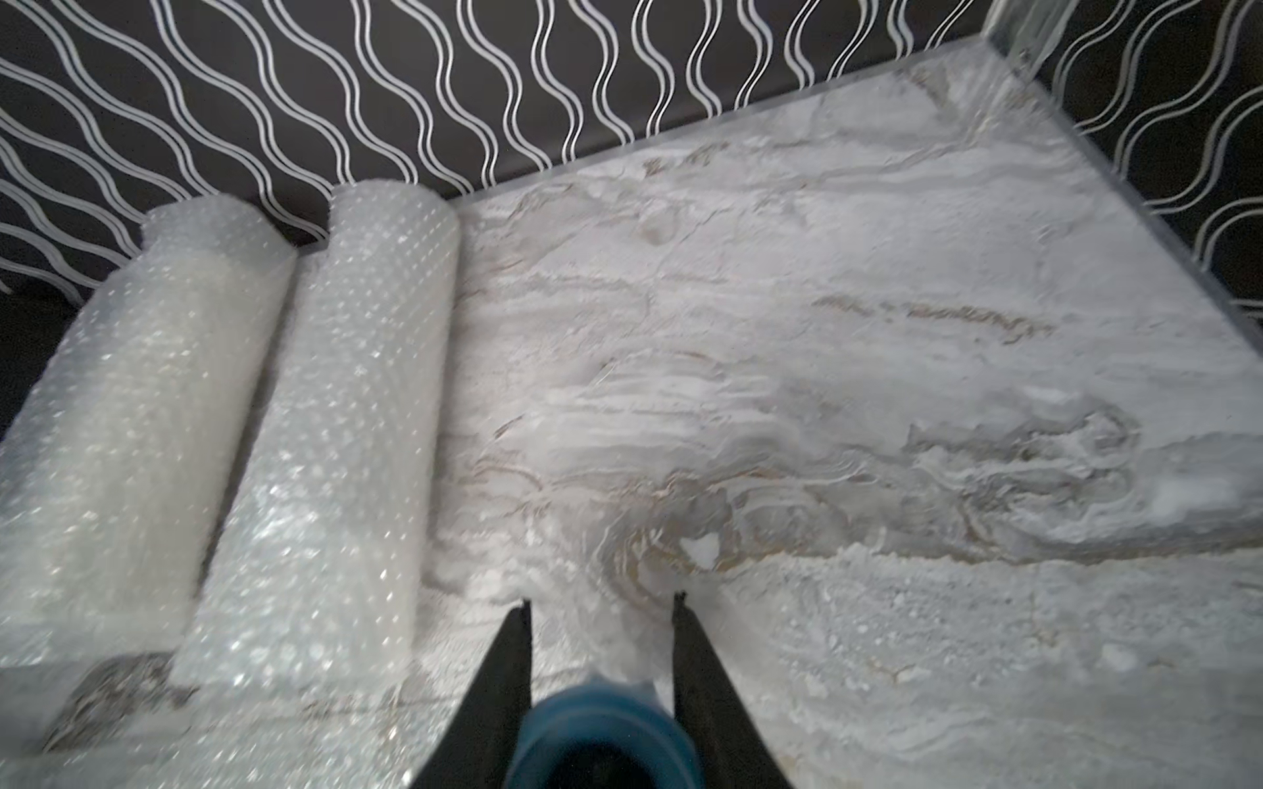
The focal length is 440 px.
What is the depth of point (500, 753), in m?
0.07
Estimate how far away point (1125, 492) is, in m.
0.22
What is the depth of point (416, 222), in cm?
32.0
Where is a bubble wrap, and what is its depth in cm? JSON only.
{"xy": [309, 598], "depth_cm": 20.3}
